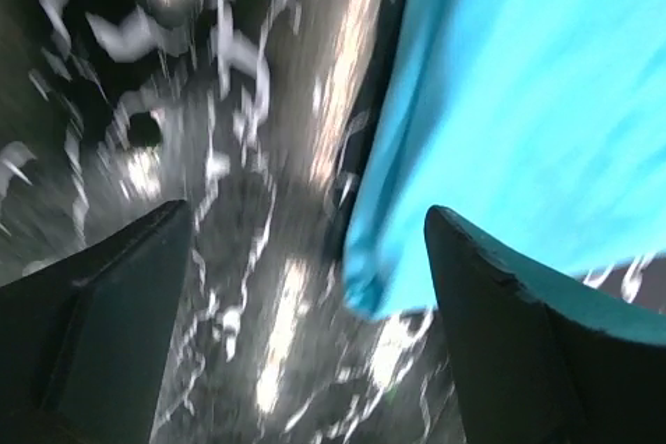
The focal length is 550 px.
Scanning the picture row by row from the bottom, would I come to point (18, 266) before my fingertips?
Yes.
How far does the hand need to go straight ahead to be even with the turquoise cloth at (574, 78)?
6.0 cm ahead.
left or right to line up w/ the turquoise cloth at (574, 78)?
That's right.
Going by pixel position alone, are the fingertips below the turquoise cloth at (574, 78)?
Yes.
